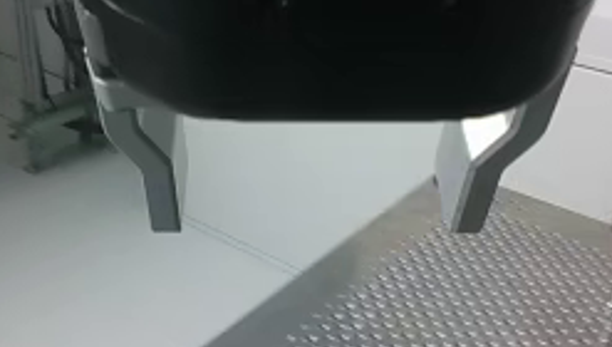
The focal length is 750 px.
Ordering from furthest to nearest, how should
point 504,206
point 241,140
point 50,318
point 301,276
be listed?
point 241,140
point 50,318
point 504,206
point 301,276

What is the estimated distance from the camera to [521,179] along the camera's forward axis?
1.41 metres

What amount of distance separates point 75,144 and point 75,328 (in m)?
0.90

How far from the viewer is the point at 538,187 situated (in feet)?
4.58

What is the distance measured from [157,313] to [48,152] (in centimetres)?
82.1

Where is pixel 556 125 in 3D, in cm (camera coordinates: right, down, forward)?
(43.3, -8.4, 133.9)

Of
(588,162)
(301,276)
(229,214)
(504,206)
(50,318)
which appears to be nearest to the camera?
(301,276)

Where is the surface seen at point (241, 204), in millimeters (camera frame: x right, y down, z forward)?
(-162, 78, 1889)

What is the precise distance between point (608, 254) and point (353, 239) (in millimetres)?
267

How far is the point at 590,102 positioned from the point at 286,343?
86.1 cm

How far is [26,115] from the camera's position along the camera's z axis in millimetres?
2174

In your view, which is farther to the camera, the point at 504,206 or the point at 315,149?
the point at 315,149

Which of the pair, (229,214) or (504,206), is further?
(229,214)

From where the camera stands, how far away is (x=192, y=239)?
197.9 cm

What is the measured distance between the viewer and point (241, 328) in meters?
0.65

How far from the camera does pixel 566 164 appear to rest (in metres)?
1.35

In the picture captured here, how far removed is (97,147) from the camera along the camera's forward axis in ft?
7.87

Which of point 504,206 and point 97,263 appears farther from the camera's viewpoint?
point 97,263

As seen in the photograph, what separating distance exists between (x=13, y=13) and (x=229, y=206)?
32.12 inches

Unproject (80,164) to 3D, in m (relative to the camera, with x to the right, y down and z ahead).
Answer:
(-0.696, -0.027, 2.290)

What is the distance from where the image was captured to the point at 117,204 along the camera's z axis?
210.0 cm

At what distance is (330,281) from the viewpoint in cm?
72.2

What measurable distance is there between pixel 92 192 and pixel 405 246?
5.079 feet
